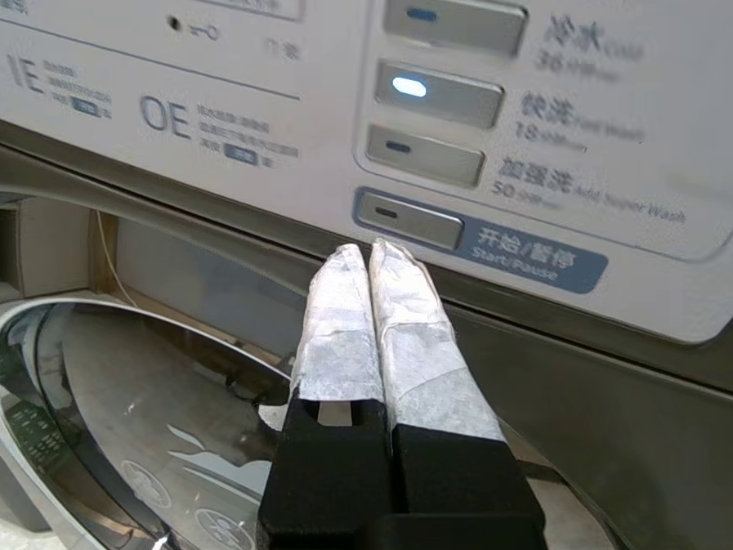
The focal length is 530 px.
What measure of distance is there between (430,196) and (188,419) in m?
0.271

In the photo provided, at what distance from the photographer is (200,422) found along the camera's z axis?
33.6 centimetres

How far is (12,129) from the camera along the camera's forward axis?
0.184 metres

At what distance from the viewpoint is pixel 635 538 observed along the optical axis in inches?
7.96

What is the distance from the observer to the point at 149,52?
141 millimetres

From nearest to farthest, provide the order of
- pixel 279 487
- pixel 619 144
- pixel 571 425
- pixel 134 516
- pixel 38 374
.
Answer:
pixel 279 487 → pixel 619 144 → pixel 571 425 → pixel 38 374 → pixel 134 516

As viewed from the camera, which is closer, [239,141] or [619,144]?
[619,144]

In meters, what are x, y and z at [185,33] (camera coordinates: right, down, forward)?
(-0.048, -0.063, 0.134)

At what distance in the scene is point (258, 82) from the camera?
0.444 ft

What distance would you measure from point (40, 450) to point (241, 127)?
1.491ft

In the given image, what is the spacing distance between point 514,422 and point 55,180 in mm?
191

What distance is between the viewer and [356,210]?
150 millimetres

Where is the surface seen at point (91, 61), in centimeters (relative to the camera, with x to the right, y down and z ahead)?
(-8.2, -6.4, 15.0)

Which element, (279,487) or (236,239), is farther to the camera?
(236,239)

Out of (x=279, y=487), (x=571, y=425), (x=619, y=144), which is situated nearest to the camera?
(x=279, y=487)

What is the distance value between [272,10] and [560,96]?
0.068m

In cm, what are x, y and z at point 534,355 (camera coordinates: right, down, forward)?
(5.0, 2.4, 16.2)

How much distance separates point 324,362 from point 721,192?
0.299ft

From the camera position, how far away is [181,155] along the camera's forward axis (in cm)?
16.0

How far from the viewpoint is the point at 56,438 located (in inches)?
18.06

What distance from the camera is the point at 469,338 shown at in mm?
168

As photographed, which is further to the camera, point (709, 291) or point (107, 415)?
point (107, 415)
